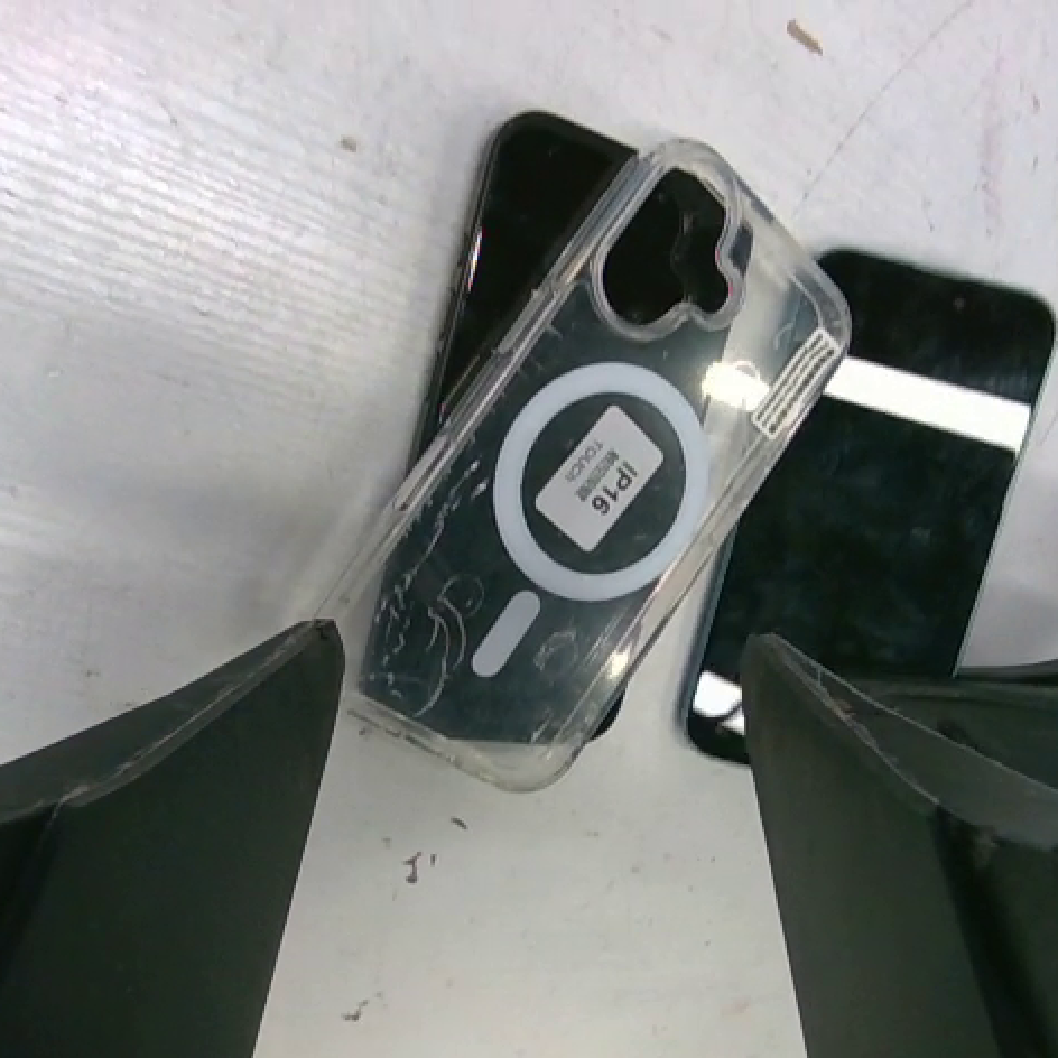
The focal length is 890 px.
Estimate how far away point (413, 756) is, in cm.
22.4
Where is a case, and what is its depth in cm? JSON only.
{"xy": [619, 431], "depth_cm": 20.7}
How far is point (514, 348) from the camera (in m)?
0.197
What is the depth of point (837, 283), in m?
0.242
